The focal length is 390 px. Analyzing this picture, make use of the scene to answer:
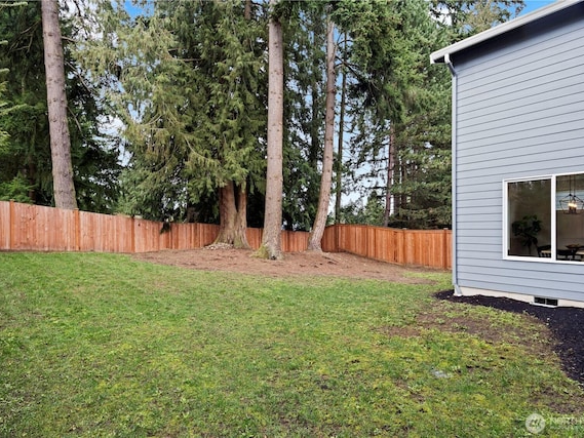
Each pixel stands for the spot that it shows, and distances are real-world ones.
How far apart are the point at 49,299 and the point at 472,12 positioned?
2046cm

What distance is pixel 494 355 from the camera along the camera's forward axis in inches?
145

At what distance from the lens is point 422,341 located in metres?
4.06

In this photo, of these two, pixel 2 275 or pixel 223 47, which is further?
pixel 223 47

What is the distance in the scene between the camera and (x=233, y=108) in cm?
1191

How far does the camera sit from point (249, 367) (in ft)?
10.6

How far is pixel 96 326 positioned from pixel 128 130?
7596 mm

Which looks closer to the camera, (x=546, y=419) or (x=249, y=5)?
(x=546, y=419)

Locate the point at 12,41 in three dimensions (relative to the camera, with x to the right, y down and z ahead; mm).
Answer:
(-8205, -5217, 11340)

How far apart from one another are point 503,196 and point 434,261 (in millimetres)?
7523

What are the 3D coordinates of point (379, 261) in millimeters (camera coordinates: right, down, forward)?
(3296, 1591, 14606)

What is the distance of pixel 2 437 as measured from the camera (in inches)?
88.3

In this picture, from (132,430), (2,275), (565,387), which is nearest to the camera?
(132,430)

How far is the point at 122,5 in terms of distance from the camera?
10.6 m

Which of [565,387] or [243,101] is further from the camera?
[243,101]

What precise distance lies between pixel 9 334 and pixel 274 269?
5.94 m

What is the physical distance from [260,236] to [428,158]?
8.08 meters

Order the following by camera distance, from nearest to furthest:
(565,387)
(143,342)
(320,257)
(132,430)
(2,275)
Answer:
(132,430) < (565,387) < (143,342) < (2,275) < (320,257)

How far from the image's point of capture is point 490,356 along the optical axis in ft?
12.0

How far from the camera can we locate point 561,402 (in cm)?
276

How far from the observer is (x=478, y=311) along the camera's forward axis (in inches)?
215

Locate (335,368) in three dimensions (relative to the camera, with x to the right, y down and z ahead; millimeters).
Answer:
(362, 1262, 3252)

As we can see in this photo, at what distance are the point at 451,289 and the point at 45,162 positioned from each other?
41.7 ft
